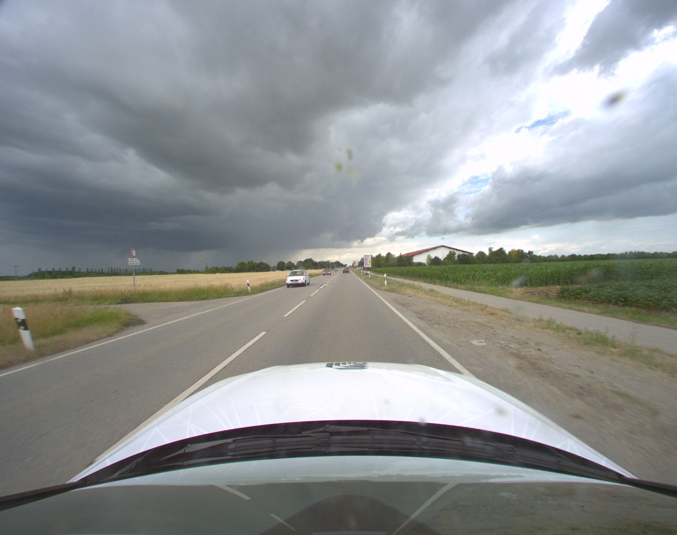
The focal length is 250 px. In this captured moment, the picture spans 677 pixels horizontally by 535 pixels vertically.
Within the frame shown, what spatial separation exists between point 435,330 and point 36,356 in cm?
836

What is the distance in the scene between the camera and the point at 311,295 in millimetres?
14402

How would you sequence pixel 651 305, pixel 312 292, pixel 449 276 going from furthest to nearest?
pixel 449 276, pixel 312 292, pixel 651 305

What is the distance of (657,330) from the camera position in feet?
19.9

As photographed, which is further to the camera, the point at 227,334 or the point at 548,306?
the point at 548,306

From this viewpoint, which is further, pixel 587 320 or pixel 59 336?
pixel 587 320

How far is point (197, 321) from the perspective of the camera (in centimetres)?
807

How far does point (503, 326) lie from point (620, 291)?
667 cm

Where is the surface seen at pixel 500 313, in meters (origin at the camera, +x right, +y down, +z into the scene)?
(4.68, 1.41, 7.57)

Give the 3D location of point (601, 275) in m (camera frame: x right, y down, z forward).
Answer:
(17.08, 0.65, 16.74)

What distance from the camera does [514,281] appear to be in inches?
741

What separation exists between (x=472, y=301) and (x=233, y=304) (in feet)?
34.8

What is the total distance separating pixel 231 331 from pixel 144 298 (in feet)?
41.8

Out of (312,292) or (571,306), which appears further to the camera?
(312,292)

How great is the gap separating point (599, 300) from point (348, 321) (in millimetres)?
9703

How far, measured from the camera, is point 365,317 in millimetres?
7770

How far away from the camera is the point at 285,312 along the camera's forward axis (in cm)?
871

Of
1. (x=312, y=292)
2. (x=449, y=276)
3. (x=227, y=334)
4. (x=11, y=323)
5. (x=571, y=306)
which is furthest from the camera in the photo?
(x=449, y=276)

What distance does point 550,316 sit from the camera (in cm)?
775

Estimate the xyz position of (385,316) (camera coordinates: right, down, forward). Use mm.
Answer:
(1303, 1534, 7821)

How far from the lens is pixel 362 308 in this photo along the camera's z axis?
31.1ft

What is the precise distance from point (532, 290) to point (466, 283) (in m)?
5.48

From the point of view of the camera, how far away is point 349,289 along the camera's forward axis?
59.2 ft
